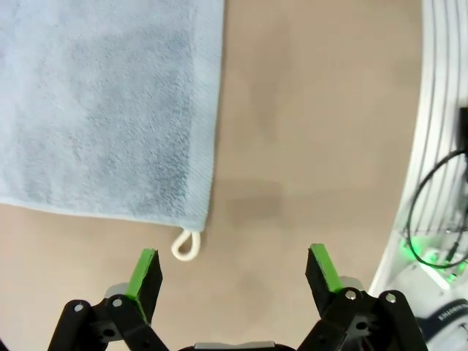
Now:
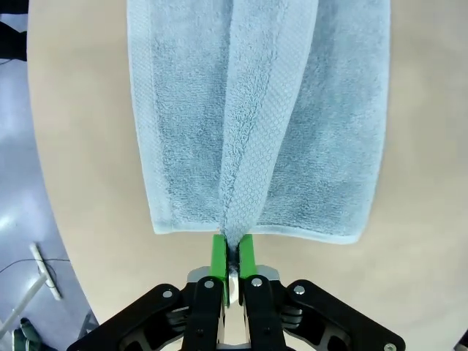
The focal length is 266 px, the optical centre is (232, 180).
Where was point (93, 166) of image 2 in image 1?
out of view
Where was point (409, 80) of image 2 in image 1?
[58, 43]
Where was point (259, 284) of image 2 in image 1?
on the gripper
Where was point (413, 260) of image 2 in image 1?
[123, 249]
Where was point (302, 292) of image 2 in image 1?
on the gripper
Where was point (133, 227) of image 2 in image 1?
out of view
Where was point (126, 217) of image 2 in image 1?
out of view
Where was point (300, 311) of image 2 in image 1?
on the gripper
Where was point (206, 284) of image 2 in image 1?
on the gripper
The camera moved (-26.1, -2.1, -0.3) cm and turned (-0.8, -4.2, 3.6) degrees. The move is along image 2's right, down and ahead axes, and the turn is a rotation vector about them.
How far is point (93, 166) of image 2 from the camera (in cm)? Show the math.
In image 1: out of view, so can't triangulate
Depth by eye ≈ 20.0 cm
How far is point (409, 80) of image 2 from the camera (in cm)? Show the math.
In image 1: (58, 43)
Lens distortion: too large to triangulate
Depth by eye ≈ 16.1 cm
